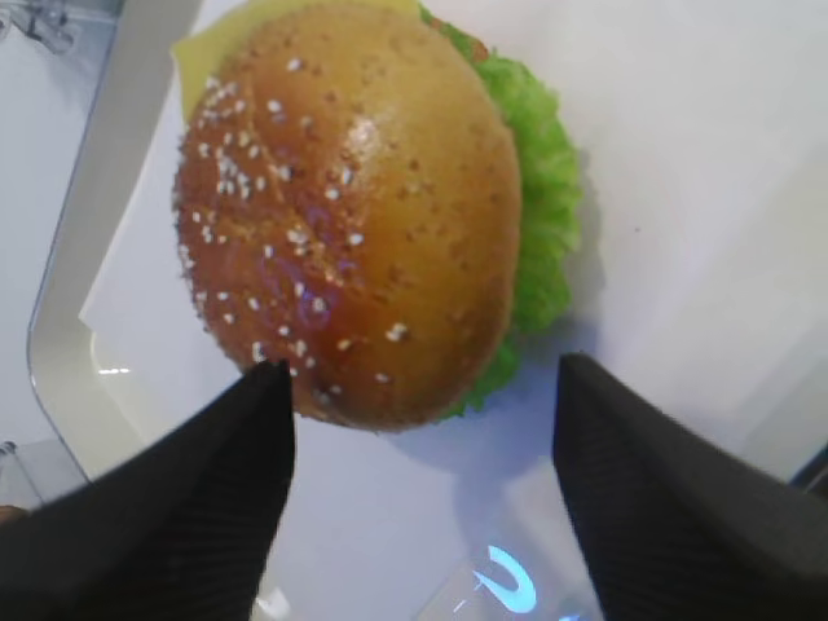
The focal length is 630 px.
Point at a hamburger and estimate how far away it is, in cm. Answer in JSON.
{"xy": [351, 208], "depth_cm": 11.3}
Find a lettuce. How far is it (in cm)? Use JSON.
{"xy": [544, 194], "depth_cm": 15.1}
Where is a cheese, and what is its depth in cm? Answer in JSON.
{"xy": [201, 58], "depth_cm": 16.8}
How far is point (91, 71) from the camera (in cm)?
29.3
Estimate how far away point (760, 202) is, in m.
0.142
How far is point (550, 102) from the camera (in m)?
0.146
